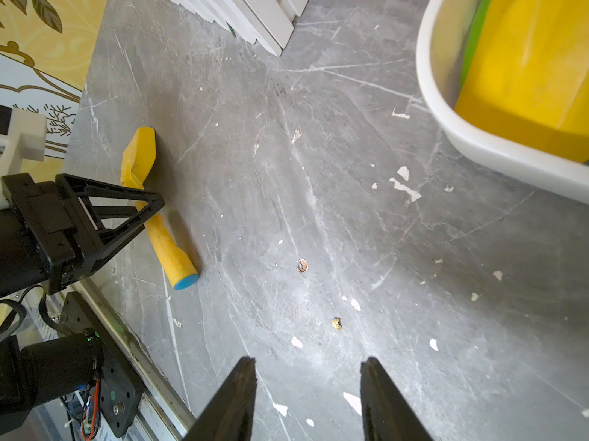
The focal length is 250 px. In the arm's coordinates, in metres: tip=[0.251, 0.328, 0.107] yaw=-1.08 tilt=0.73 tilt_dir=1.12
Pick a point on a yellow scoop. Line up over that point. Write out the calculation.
Yellow scoop: at (139, 155)
Going straight down, the gripper lands at: (369, 315)
Error right in the image ~ -0.247 m
Error up in the image ~ 0.143 m
Image right, in the arm's axes = (cos(yaw), sin(yaw)) = (cos(-1.08), sin(-1.08)) = (0.471, -0.882)
Image up, in the arm's axes = (-sin(yaw), cos(yaw)) = (0.882, 0.471)
Move = error right * image right + error up * image up = -0.247 * (0.471, -0.882) + 0.143 * (0.882, 0.471) = (0.010, 0.285) m
Goal = tip + move = (0.251, 0.328) + (0.010, 0.285) = (0.261, 0.613) m
Distance to move = sqrt(0.010**2 + 0.285**2) = 0.285 m
Lined up to begin with (within 0.02 m)? 0.285 >= 0.02, so no
